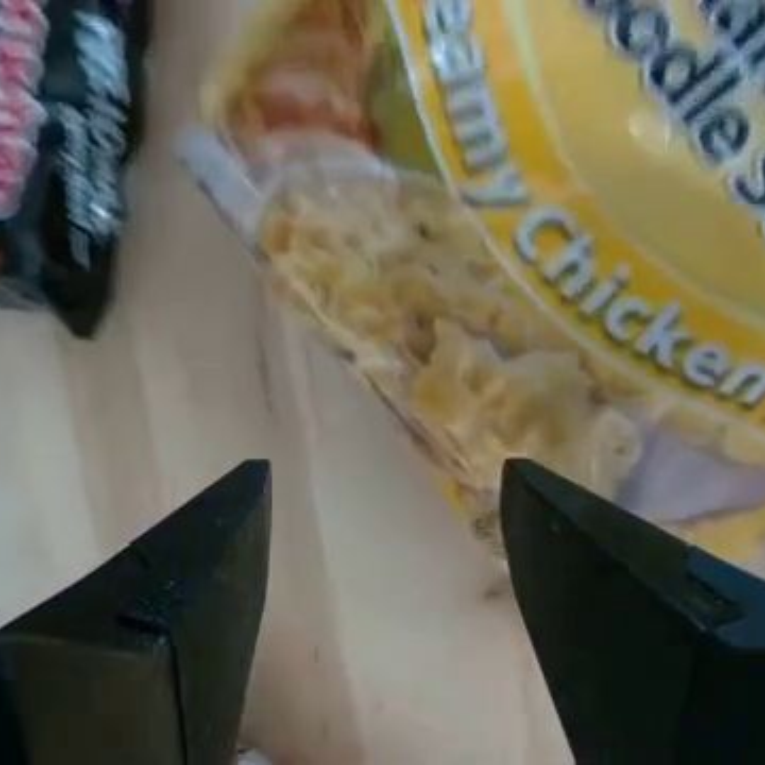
> In photo terms, if a rope tied to the yellow creamy-chicken packet at column 659, row 277 is pulled rightwards, does the yellow creamy-chicken packet at column 659, row 277 move away from the centre or toward the centre?
Away from the centre
> Splitting the image down the middle and listing items per half, on which half's list, right or left, does the yellow creamy-chicken packet at column 659, row 277 not appear?
Left
